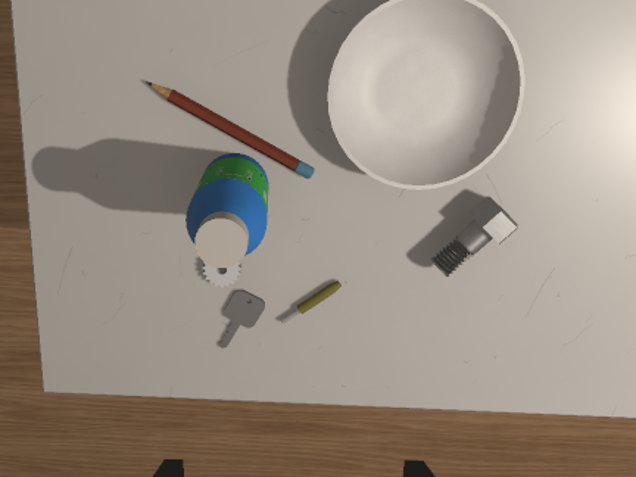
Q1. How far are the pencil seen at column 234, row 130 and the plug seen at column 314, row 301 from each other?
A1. 14.9 cm

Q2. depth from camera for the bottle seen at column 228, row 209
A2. 36.4 cm

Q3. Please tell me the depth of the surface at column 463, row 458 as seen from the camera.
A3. 141.3 cm

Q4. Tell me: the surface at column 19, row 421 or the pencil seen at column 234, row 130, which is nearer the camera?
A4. The pencil seen at column 234, row 130

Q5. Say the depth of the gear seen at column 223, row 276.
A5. 48.6 cm

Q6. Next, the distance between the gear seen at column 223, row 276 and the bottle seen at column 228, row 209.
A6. 13.3 cm

